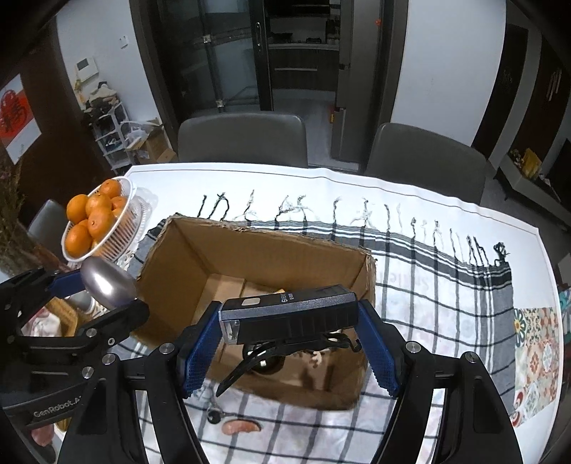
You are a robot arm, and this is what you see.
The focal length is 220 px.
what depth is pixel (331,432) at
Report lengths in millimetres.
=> 219
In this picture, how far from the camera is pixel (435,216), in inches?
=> 16.2
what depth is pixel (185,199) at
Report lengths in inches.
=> 18.4
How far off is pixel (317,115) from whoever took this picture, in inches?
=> 85.8
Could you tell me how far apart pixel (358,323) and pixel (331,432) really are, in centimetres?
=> 24.4
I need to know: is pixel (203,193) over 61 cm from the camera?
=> no
